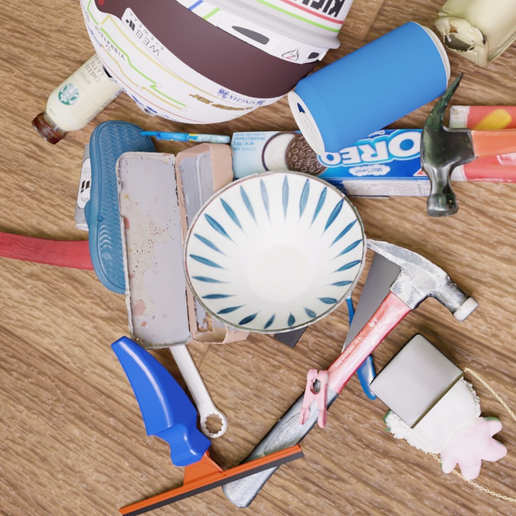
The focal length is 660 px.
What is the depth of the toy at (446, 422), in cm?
64.3
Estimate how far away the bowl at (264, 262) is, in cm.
65.7
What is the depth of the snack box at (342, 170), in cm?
71.0
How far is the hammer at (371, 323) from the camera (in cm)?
67.8
